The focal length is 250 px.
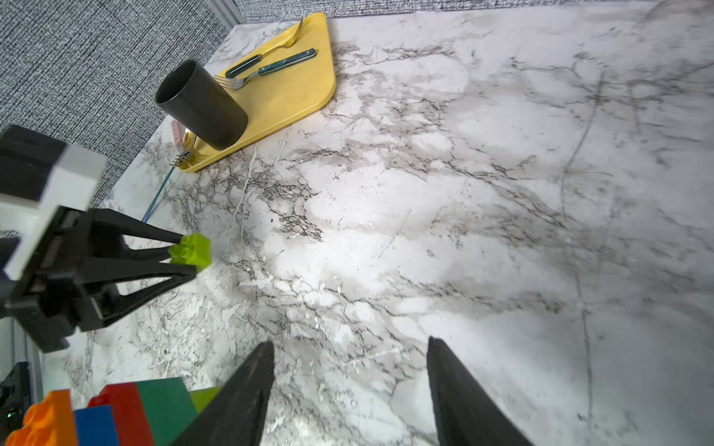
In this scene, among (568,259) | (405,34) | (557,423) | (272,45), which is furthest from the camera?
(272,45)

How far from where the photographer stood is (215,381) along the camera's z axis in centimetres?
25.5

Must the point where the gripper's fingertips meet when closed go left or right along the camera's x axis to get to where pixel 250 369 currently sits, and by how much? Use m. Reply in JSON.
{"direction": "left", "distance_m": 0.031}

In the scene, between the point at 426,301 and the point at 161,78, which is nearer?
the point at 426,301

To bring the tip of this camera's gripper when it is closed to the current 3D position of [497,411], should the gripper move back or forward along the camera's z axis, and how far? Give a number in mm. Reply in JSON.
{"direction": "back", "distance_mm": 31}

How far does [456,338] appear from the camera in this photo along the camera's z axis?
7.27 inches

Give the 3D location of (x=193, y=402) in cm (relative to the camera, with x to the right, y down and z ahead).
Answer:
(-13.1, 14.8, 21.2)

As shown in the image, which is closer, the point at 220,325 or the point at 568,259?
the point at 568,259

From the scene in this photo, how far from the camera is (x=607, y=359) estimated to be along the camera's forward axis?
5.90 inches

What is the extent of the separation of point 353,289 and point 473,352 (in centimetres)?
10.5

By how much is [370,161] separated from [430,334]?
0.172 m

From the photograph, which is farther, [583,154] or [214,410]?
[583,154]

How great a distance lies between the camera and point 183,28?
1.978 ft

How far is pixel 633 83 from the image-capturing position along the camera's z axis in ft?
0.665

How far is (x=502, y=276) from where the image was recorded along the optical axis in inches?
7.39

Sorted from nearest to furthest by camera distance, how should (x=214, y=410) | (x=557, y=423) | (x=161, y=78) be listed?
(x=214, y=410) → (x=557, y=423) → (x=161, y=78)

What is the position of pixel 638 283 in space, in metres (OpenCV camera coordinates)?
(0.183, 0.040, 0.157)

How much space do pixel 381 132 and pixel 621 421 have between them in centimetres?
27.5

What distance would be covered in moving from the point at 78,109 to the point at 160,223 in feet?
1.160

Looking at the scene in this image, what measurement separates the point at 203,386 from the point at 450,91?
1.291ft

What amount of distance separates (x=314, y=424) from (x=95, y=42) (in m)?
0.756

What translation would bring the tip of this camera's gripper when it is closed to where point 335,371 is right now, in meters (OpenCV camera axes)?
(-0.012, 0.072, 0.116)

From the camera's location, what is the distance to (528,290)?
178mm

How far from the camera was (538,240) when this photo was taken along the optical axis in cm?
18.7

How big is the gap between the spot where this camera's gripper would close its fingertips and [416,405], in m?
0.123

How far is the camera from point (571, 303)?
16.6 centimetres

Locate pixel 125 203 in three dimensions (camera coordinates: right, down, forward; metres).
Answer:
(-0.440, -0.022, 0.493)
